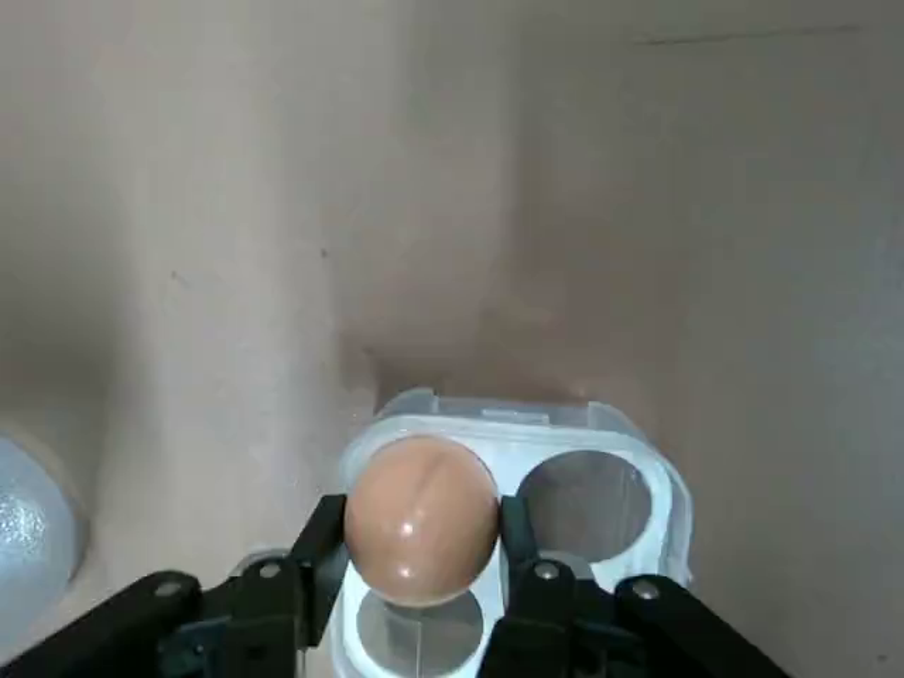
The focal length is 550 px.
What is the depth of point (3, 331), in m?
0.193
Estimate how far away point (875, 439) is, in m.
0.184
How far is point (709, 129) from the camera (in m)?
0.164
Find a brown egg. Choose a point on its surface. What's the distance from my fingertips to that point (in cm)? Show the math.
Where the fingertips would meet: pixel (425, 524), depth: about 15.6 cm
Brown egg: pixel (420, 519), depth: about 12.9 cm
Ahead = object depth - fingertip depth = 12.9 - 15.6 = -2.7 cm
Right of the fingertips: about 0.0 cm
Down from the fingertips: about -1.0 cm
Total distance = sqrt(ahead^2 + right^2 + down^2) = sqrt((-2.7)^2 + 0.0^2 + (-1.0)^2) = 2.9 cm
